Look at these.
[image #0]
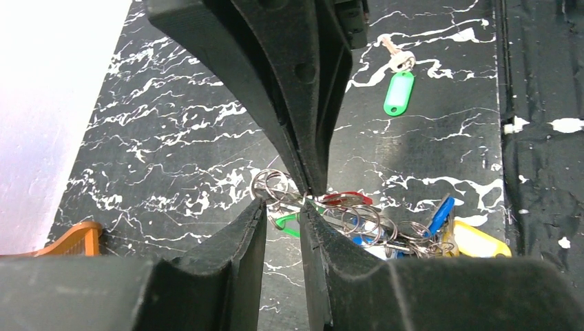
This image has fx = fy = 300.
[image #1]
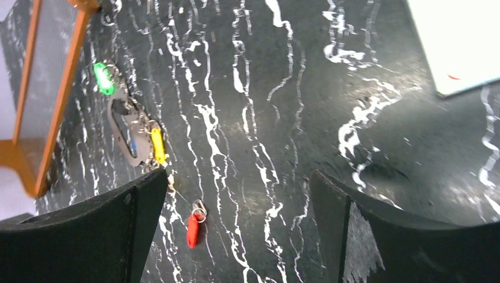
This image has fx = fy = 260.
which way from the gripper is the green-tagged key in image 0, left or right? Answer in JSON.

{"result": "right"}

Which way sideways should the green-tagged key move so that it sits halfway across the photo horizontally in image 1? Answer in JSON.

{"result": "right"}

